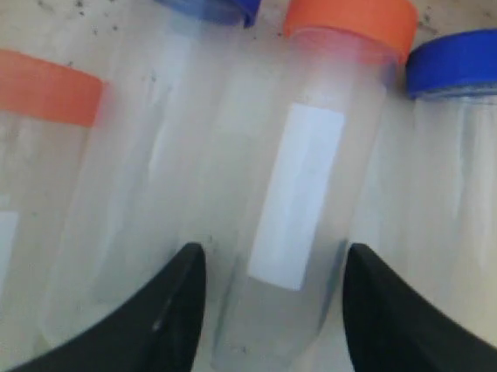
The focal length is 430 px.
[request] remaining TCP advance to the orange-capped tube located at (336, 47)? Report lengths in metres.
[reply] ~0.015 m
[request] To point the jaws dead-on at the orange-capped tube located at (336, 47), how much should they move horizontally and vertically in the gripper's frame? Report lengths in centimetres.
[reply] right by 1.6 cm, up by 6.1 cm
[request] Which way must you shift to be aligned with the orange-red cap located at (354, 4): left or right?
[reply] right
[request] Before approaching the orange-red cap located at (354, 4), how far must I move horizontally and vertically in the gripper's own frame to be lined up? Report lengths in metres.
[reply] right by 0.018 m, up by 0.071 m
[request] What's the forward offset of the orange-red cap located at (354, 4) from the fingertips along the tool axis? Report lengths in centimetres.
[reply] ~0.6 cm
